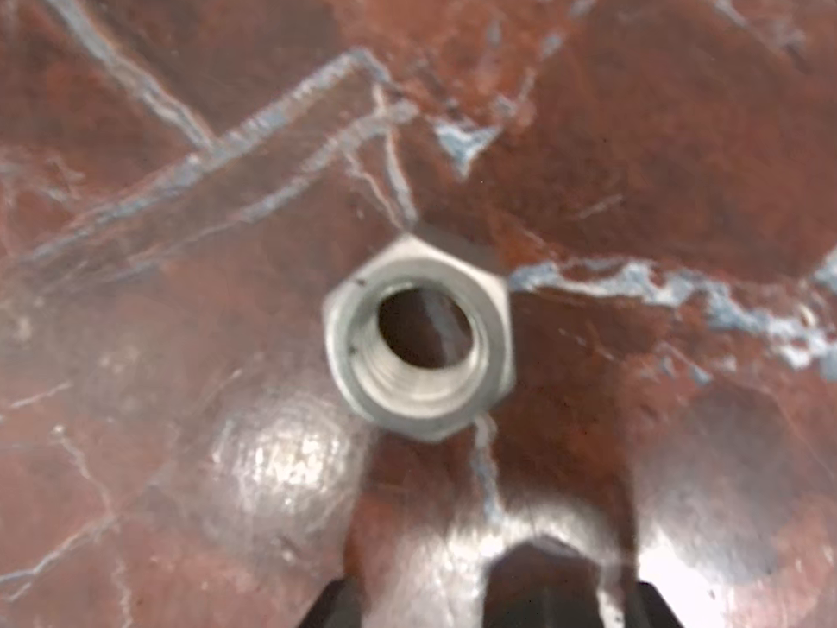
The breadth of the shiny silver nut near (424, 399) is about 1.0 inches.
